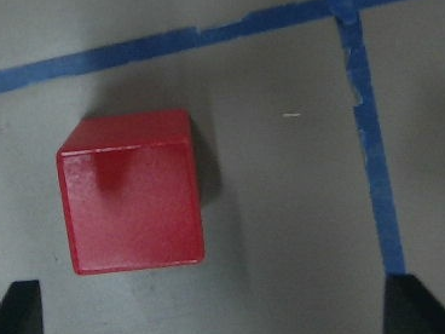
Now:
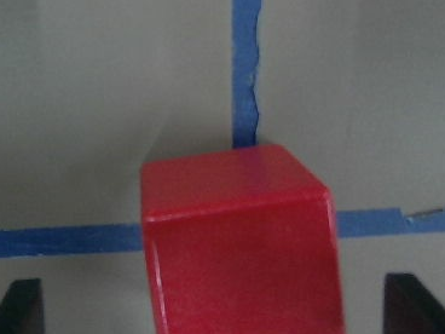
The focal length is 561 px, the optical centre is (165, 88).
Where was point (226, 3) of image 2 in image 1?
out of view
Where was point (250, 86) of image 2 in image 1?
out of view
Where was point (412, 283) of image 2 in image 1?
on the gripper
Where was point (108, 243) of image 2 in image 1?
out of view
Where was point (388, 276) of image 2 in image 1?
on the gripper
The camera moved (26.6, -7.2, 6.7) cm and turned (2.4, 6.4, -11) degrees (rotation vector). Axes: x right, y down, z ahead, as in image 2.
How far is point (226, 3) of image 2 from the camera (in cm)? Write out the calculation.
Match in image 1: out of view, so can't triangulate
Estimated depth ≈ 18.0 cm
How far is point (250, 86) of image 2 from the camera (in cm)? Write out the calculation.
Match in image 1: out of view, so can't triangulate
Estimated depth ≈ 18.5 cm
